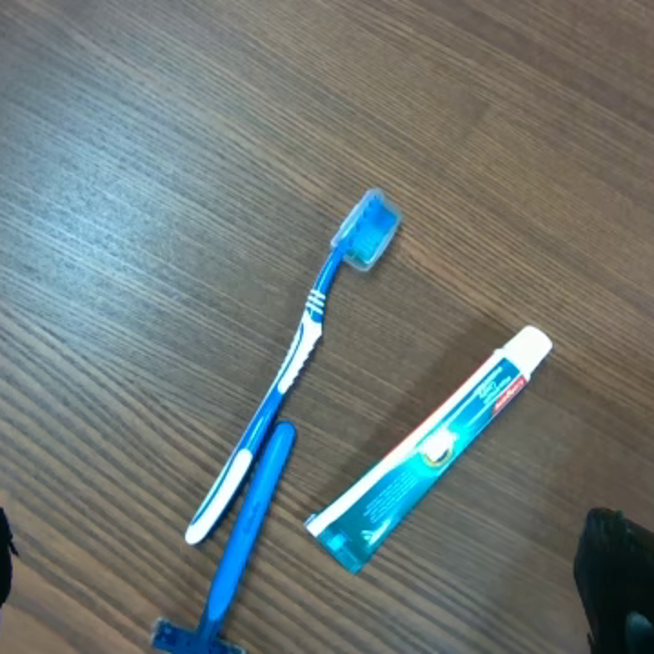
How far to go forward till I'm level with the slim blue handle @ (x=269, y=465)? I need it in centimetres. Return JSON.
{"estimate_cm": 14.2}
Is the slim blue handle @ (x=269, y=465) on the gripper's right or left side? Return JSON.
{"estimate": "left"}
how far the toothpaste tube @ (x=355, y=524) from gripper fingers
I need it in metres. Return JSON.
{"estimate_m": 0.188}
